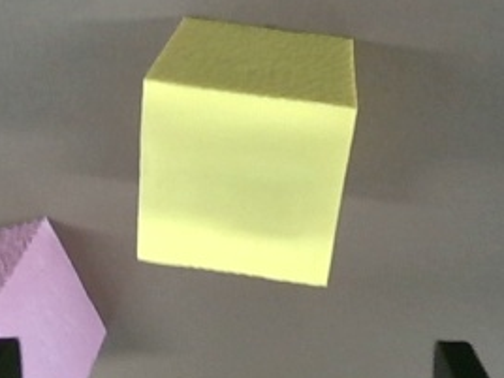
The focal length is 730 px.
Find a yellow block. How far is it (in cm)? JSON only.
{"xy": [249, 106], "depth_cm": 20.5}
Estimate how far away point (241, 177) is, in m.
0.214
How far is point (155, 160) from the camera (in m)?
0.214
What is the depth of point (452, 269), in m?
0.296
